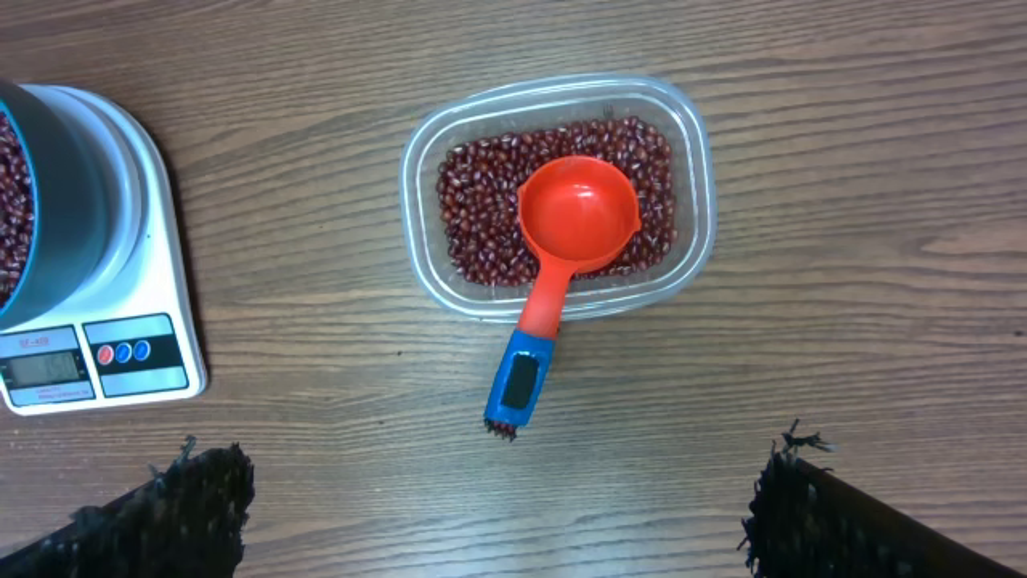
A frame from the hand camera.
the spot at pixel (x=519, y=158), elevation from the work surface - 0.034 metres.
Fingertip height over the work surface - 0.251 metres.
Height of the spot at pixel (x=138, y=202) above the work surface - 0.032 metres.
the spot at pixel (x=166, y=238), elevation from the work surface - 0.022 metres.
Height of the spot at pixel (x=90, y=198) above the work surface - 0.066 metres.
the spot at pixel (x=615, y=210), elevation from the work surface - 0.053 metres.
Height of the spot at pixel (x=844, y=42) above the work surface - 0.000 metres.
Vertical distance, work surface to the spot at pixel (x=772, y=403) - 0.000 metres.
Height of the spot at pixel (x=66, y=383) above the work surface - 0.017 metres.
